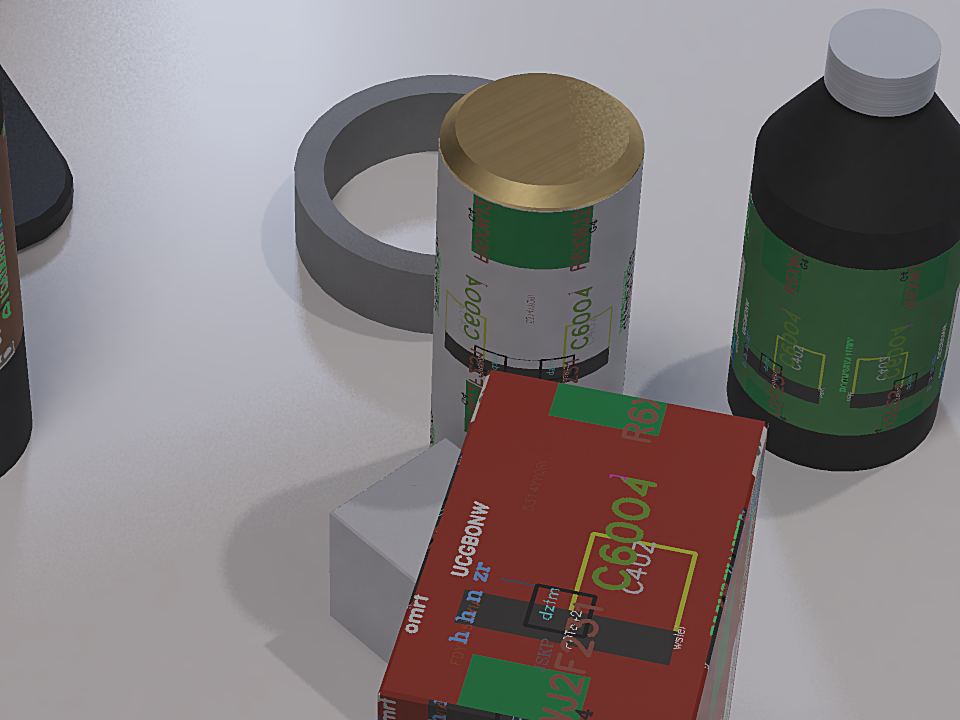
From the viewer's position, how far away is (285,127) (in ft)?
3.36

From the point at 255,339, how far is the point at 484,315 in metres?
0.14

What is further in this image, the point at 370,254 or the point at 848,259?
the point at 370,254

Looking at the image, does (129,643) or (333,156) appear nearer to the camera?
(129,643)

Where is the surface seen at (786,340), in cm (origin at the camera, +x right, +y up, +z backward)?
(8.6, 0.5, -89.5)

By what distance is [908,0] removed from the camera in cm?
108.3

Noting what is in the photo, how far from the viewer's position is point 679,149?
1023 millimetres

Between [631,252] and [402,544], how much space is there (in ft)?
0.32

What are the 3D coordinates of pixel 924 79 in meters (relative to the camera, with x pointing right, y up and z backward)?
(0.118, 0.074, -0.846)

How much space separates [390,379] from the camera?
3.096 ft

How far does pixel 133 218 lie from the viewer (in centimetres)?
99.1

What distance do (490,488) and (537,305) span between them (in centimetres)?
16.5

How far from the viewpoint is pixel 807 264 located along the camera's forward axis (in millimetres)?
872

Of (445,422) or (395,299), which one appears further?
(395,299)

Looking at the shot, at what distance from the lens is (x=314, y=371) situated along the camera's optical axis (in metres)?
0.94

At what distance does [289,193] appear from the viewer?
1002 millimetres
